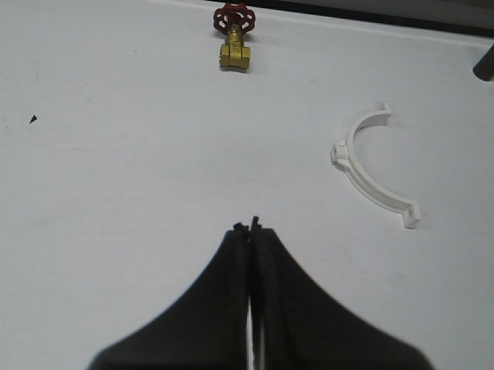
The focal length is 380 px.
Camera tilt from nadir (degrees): 32
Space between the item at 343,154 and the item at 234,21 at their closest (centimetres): 14
